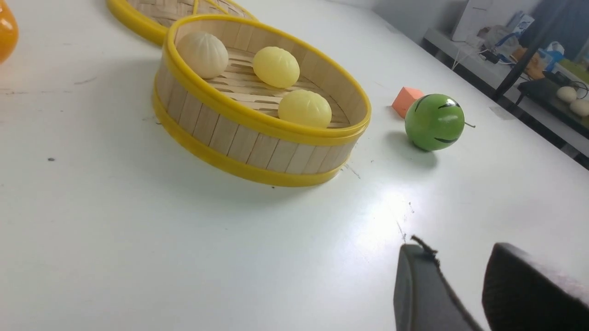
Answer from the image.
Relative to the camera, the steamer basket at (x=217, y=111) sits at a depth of 349 millimeters.
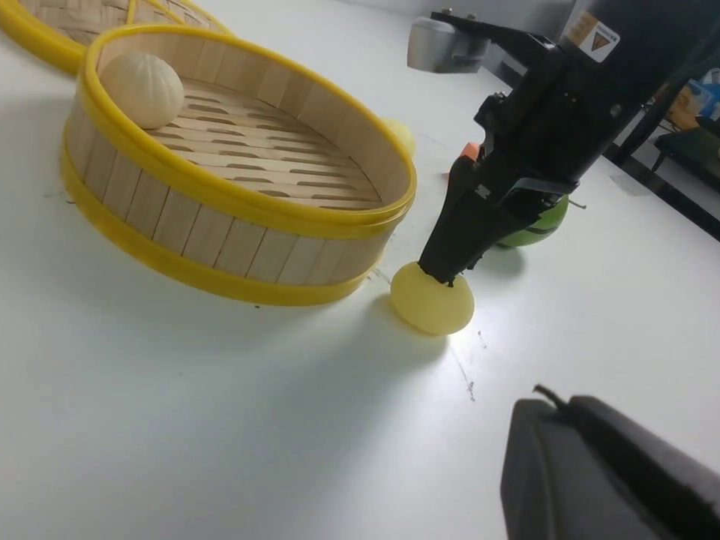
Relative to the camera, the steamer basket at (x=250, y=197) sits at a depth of 347 millimeters.
